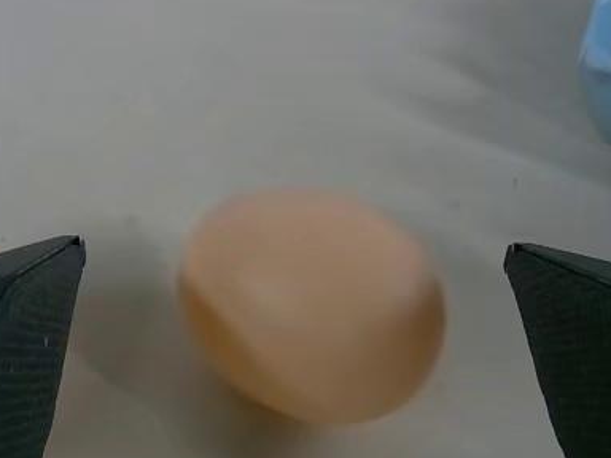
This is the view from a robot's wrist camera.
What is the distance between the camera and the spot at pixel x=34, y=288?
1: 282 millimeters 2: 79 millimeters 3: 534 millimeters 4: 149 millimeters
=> 2
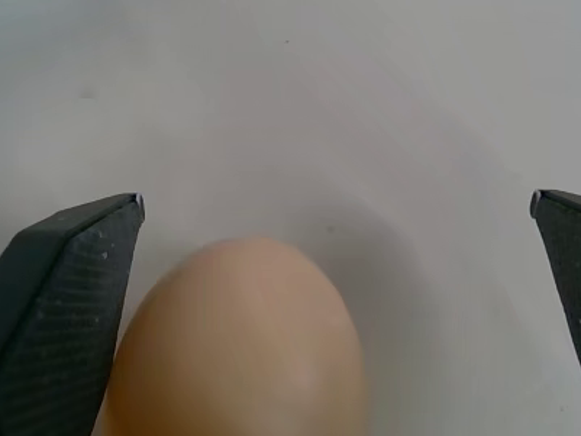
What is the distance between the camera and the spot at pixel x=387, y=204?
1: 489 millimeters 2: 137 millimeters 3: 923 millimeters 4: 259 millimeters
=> 2
